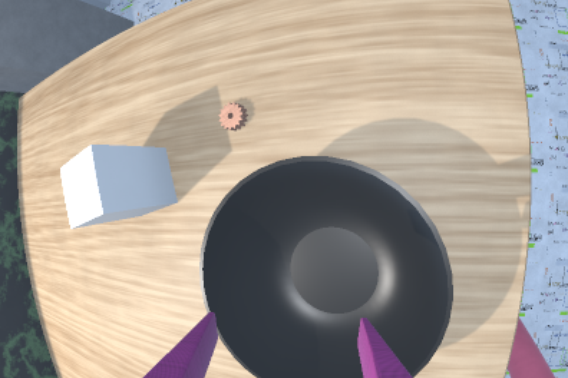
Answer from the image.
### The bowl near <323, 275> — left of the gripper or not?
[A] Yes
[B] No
B

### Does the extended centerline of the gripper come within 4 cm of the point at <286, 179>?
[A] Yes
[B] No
B

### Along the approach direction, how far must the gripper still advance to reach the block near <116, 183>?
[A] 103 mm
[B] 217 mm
A

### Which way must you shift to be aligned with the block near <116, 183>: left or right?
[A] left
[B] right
A

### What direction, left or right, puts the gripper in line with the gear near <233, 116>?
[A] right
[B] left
B

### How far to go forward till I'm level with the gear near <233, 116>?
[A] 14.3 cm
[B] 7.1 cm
A

